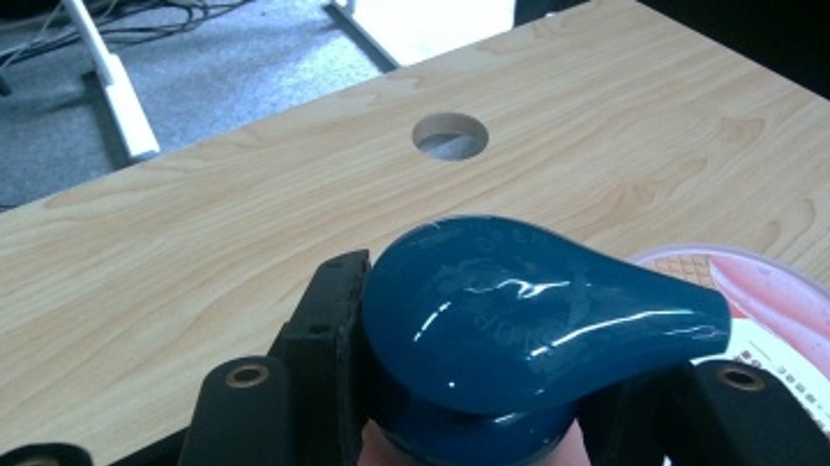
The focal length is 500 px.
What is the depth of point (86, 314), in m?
0.244
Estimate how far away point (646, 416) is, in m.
0.080
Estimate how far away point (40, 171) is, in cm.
120.0
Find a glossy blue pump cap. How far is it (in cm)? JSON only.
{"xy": [512, 319], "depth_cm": 7.2}
